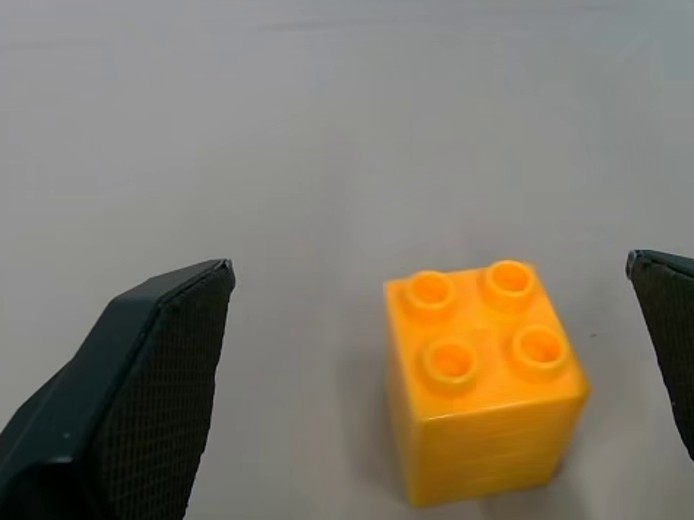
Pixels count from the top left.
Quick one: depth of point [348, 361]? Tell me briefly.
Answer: 0.141 m or so.
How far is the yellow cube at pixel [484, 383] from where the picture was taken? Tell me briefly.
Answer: The depth is 0.104 m.
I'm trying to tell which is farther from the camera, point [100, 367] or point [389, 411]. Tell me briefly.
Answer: My answer is point [389, 411].
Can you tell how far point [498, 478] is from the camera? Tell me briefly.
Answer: Roughly 0.117 m from the viewpoint.
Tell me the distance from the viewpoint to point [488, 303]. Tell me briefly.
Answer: About 0.116 m.
